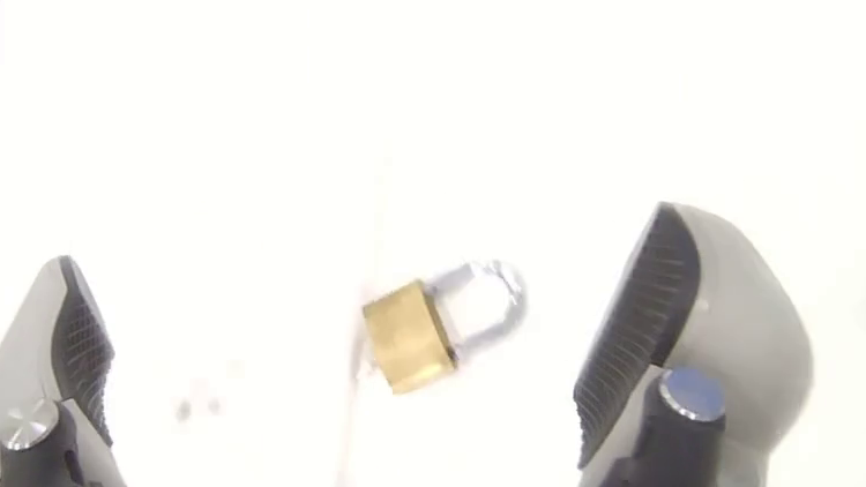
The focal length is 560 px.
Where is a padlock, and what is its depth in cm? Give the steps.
Location: (412, 344)
Opposite edges: (373, 355), (520, 282)
Apparent size = √((520 − 373)² + (355 − 282)²) = 164 px
Actual size ≈ 7.6 cm
Distance = focal length × actual size / apparent size = 560 × 7.6 / 164 = 26.0 cm
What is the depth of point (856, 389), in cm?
17.9
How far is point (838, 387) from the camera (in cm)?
18.1
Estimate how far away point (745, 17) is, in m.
0.215
